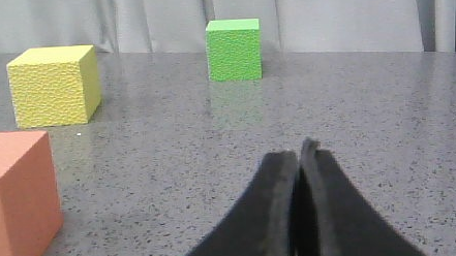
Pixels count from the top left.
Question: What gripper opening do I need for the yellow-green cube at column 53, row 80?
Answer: 7.8cm

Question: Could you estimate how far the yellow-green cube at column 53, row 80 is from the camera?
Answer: 45.4cm

